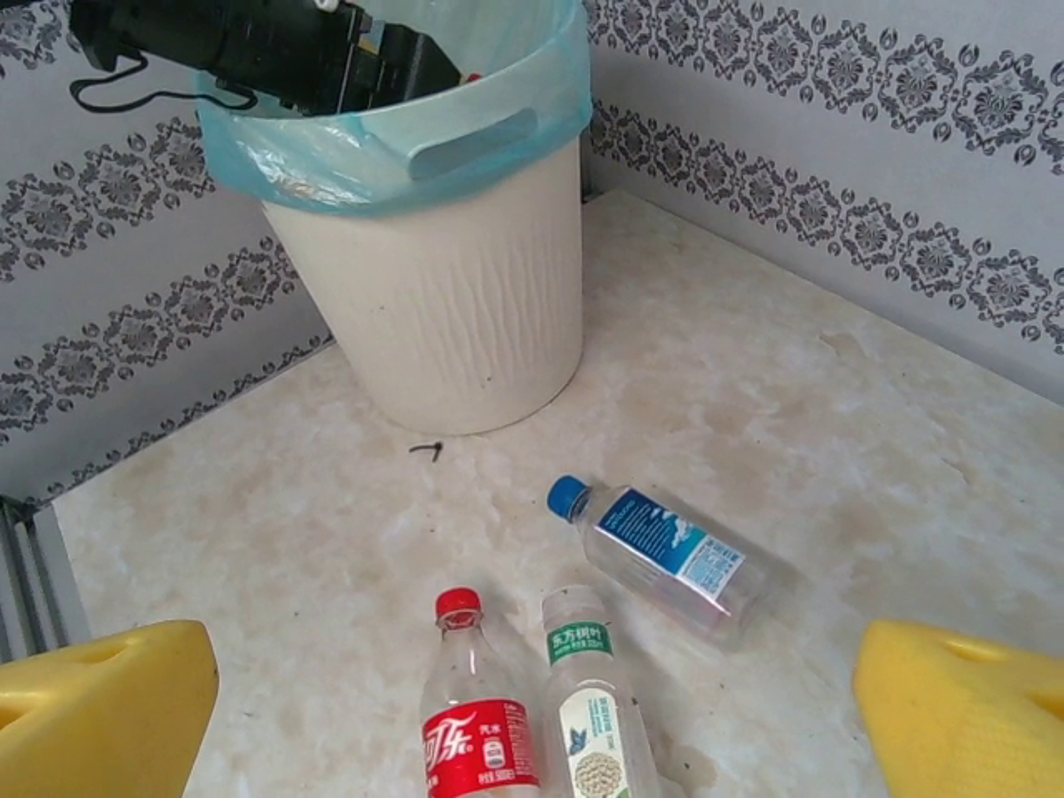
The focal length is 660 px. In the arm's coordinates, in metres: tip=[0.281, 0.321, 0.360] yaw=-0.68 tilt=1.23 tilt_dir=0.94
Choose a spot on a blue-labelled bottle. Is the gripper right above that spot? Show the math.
Blue-labelled bottle: at (695, 572)
Where the gripper would land: below the picture
Gap right in the picture ≈ 0.066 m
Gap up in the picture ≈ 0.173 m
Picture right, in the arm's axes = (cos(yaw), sin(yaw)) = (cos(-0.68), sin(-0.68)) = (0.778, -0.629)
Picture up, in the arm's axes = (-sin(yaw), cos(yaw)) = (0.629, 0.778)
Move = gap right · picture right + gap up · picture up = 0.066 · (0.778, -0.629) + 0.173 · (0.629, 0.778) = (0.160, 0.093) m
New position = tip + move = (0.281, 0.321) + (0.160, 0.093) = (0.441, 0.414) m
Length of the move = √(0.160² + 0.093²) = 0.185 m
Lined up (within 0.02 m)? 0.185 ≥ 0.02, so no
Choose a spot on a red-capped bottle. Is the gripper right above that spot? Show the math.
Red-capped bottle: at (474, 732)
Where the gripper would land: below the picture
Gap right in the picture ≈ -0.069 m
Gap up in the picture ≈ 0.083 m
Picture right, in the arm's axes = (cos(yaw), sin(yaw)) = (cos(-0.68), sin(-0.68)) = (0.778, -0.629)
Picture up, in the arm's axes = (-sin(yaw), cos(yaw)) = (0.629, 0.778)
Move = gap right · picture right + gap up · picture up = -0.069 · (0.778, -0.629) + 0.083 · (0.629, 0.778) = (-0.001, 0.108) m
New position = tip + move = (0.281, 0.321) + (-0.001, 0.108) = (0.280, 0.429) m
Length of the move = √((-0.001)² + 0.108²) = 0.108 m
Lined up (within 0.02 m)? 0.108 ≥ 0.02, so no
